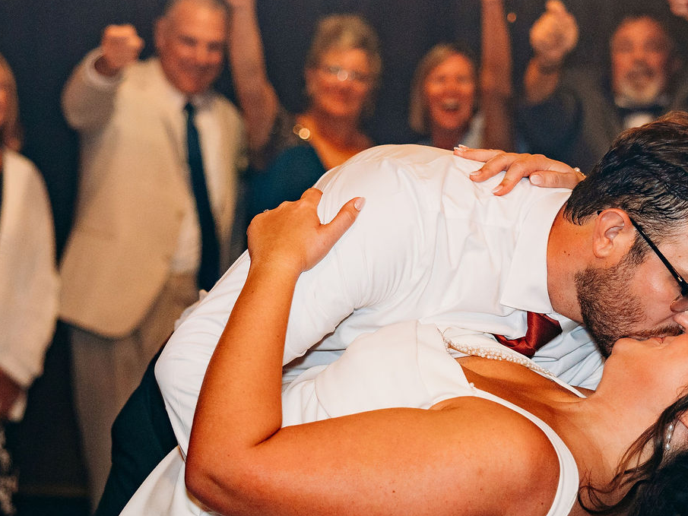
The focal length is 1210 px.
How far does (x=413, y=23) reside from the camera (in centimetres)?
335

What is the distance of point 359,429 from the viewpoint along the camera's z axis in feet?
4.37

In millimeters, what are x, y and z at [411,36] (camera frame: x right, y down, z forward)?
(189, -613, 3352)

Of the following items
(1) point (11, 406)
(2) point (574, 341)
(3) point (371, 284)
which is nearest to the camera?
(3) point (371, 284)

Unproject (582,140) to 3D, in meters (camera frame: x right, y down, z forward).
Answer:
(0.66, -0.33, 3.33)

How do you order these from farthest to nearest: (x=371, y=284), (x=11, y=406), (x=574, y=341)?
(x=11, y=406) > (x=574, y=341) > (x=371, y=284)

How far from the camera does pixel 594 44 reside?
3314mm

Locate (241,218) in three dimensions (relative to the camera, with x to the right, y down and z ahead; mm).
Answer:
(-281, -109, 3389)

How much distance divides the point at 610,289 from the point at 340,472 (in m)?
0.58

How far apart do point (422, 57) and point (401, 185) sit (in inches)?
67.9

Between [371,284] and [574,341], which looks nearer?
[371,284]

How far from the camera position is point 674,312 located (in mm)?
1655

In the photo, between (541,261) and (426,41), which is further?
(426,41)

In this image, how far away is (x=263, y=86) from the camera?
3371 mm

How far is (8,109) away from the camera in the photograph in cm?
337

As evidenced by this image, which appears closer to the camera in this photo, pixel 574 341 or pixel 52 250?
pixel 574 341

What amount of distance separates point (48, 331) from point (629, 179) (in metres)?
2.09

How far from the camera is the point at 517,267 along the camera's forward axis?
1785 millimetres

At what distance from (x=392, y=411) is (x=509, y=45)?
7.10ft

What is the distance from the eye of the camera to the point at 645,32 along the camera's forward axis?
329 centimetres

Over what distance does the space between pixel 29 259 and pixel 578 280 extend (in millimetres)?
2007

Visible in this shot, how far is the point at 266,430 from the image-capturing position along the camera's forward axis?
1348mm

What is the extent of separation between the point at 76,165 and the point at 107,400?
65 cm
